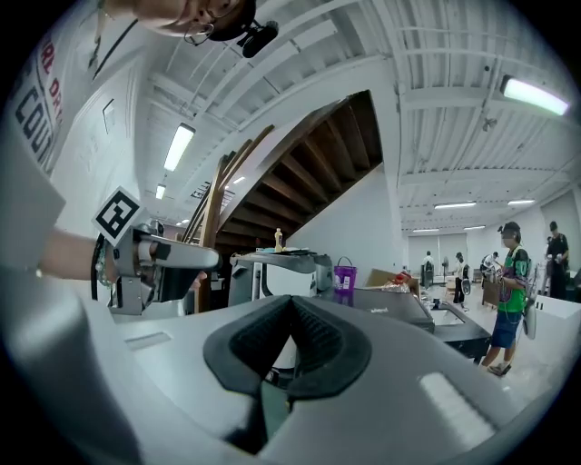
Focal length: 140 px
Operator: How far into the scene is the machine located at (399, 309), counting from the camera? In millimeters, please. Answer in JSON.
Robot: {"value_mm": 485}
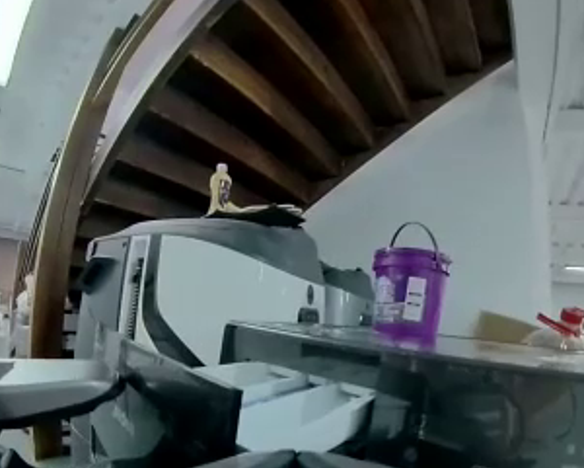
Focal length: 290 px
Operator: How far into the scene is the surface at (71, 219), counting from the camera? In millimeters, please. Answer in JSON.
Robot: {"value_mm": 1265}
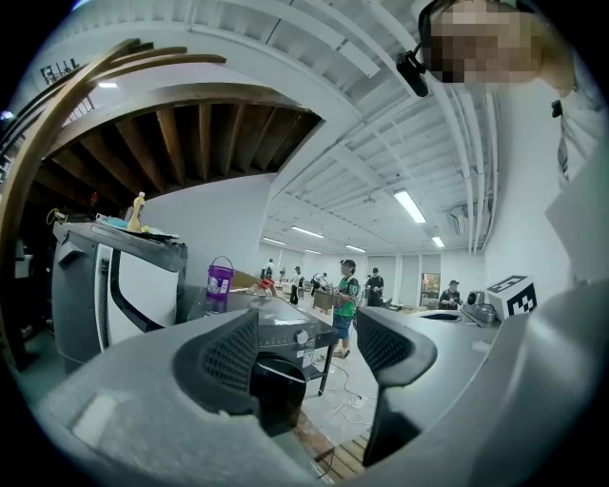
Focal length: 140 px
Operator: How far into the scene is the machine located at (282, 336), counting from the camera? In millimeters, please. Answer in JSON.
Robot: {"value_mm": 558}
